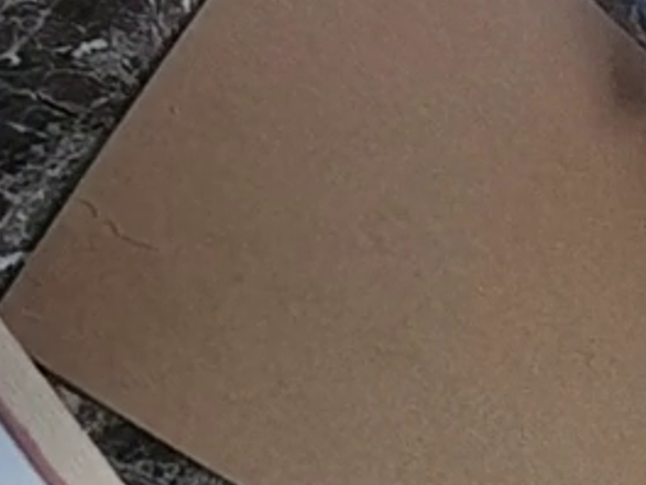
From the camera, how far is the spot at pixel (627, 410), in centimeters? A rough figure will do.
Roughly 38 centimeters from the viewpoint.
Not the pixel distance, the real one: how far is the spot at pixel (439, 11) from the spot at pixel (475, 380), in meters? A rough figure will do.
They're about 0.20 meters apart.
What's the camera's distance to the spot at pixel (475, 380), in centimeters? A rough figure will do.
It's roughly 33 centimeters from the lens.
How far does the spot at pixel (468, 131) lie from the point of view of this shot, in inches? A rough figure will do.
Maybe 16 inches.
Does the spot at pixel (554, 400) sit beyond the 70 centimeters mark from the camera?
No.
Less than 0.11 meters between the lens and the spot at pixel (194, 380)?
No.
